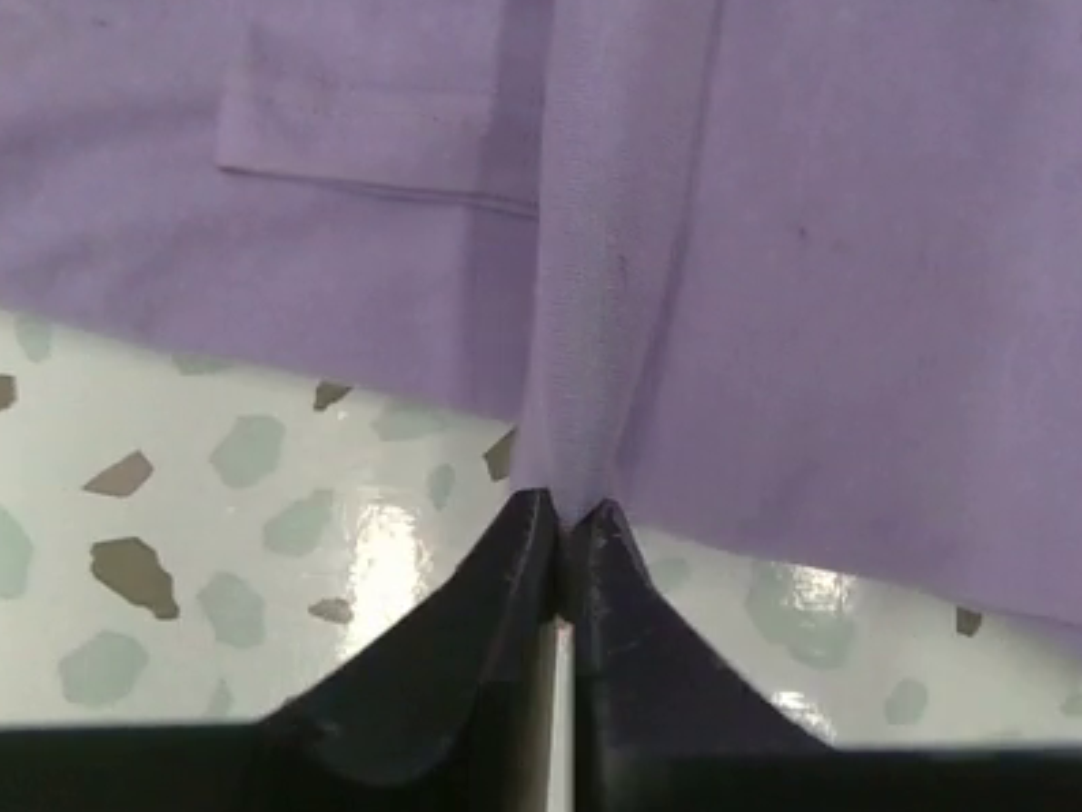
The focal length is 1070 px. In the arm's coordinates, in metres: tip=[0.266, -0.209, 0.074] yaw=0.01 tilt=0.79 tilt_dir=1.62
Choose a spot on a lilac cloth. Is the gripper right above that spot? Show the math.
Lilac cloth: at (930, 58)
Going straight down, the gripper lands at: (589, 452)
Gap right in the image ≈ 0.066 m
Gap up in the image ≈ 0.076 m
Image right, in the arm's axes = (cos(yaw), sin(yaw)) = (cos(0.01), sin(0.01)) = (1.000, 0.010)
Image up, in the arm's axes = (-sin(yaw), cos(yaw)) = (-0.010, 1.000)
Move = gap right × image right + gap up × image up = 0.066 × (1.000, 0.010) + 0.076 × (-0.010, 1.000) = (0.065, 0.077) m
Target = tip + move = (0.266, -0.209) + (0.065, 0.077) = (0.331, -0.132) m
Distance to move = √(0.065² + 0.077²) = 0.101 m
Lined up (within 0.02 m)? 0.101 ≥ 0.02, so no
